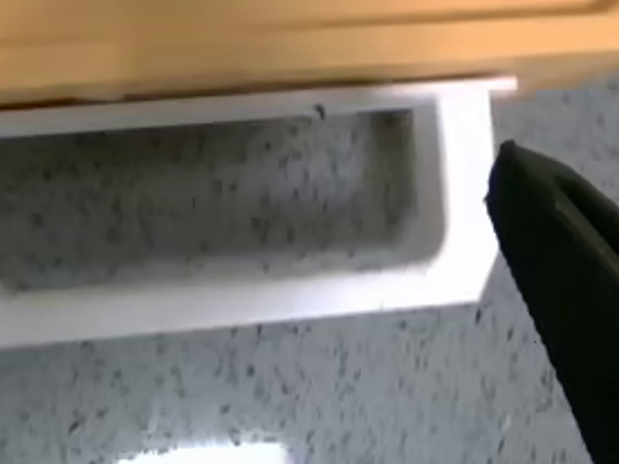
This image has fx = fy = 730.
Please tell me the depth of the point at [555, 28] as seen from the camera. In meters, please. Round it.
approximately 0.16m
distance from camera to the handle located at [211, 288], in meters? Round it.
approximately 0.18m
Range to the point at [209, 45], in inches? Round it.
approximately 6in
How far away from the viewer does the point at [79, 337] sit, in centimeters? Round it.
approximately 17cm
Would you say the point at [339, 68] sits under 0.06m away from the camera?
no
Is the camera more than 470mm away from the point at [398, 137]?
no
